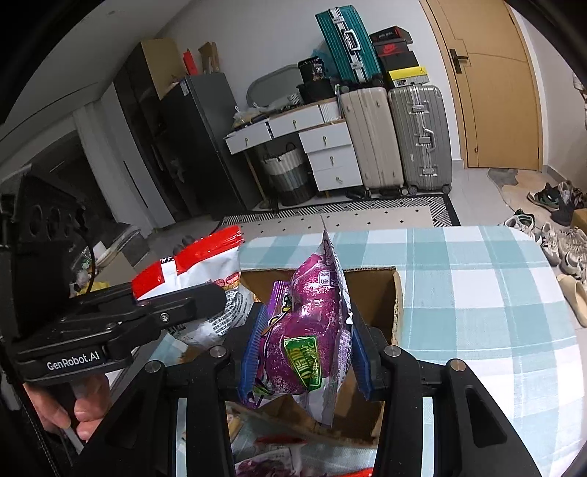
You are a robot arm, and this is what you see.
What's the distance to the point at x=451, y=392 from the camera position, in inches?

The depth is 2.0 inches.

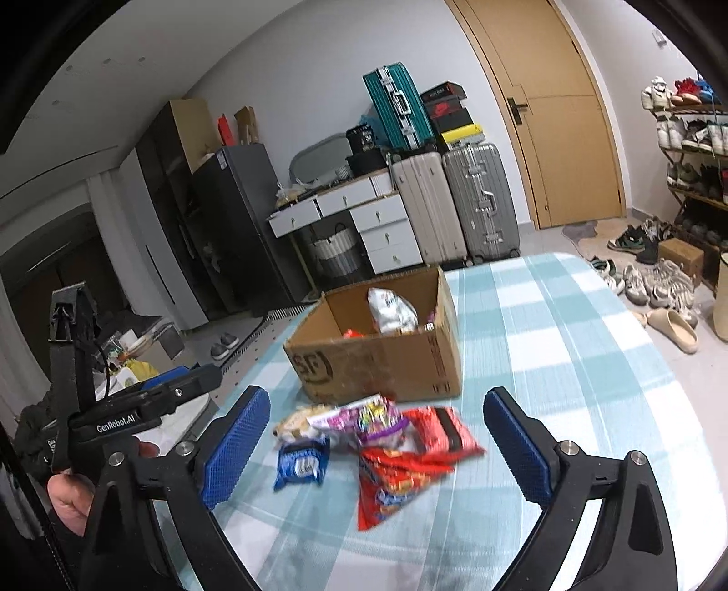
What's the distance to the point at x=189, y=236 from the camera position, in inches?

The depth is 99.9 inches.

